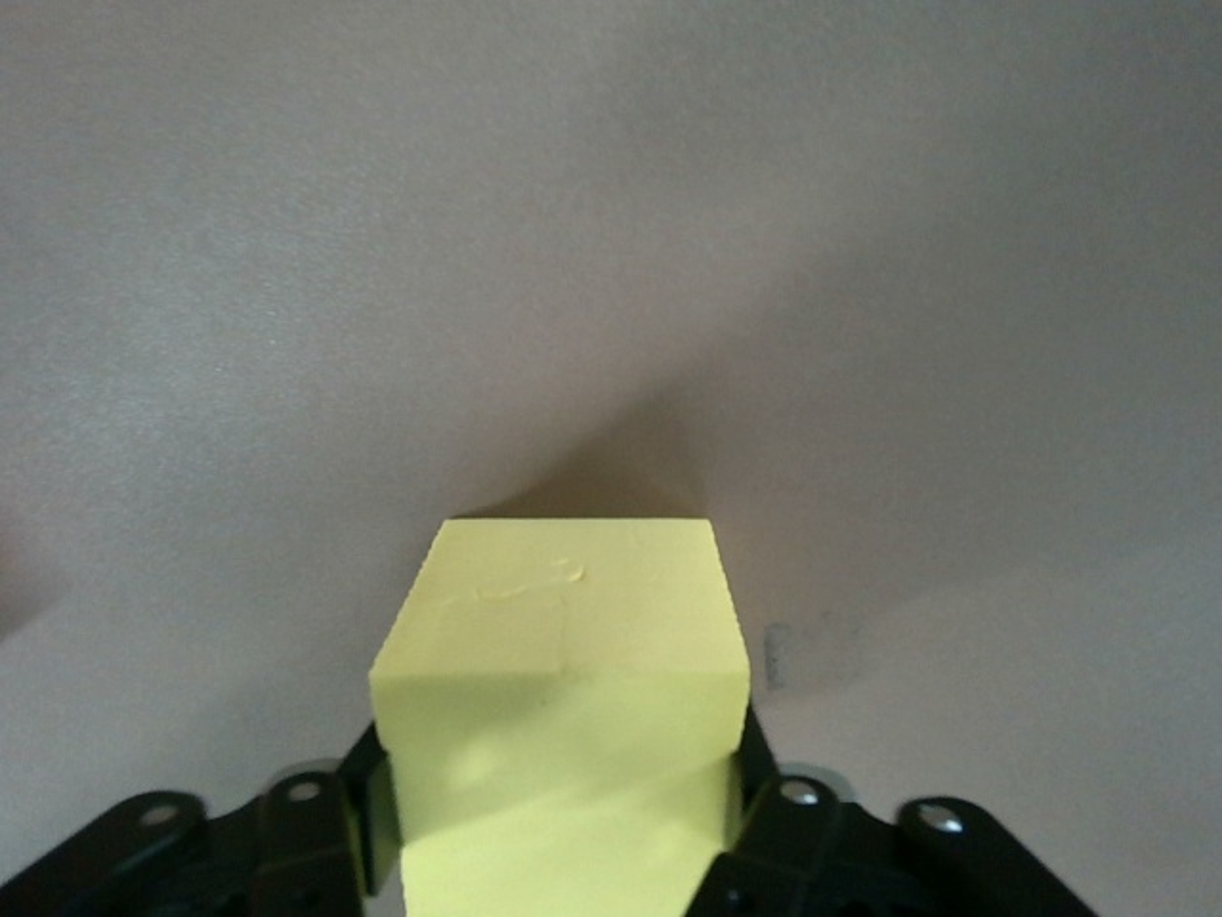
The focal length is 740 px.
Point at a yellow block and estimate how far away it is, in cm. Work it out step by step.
Pixel: (558, 679)
Edges: (377, 718), (741, 718)
Apparent size = 741 - 377 = 364 px
Actual size: about 6.1 cm
Depth = focal length * actual size / apparent size = 740 * 6.1 / 364 = 12.4 cm
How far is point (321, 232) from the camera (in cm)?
15.0
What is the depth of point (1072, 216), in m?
0.148
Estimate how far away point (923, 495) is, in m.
0.169
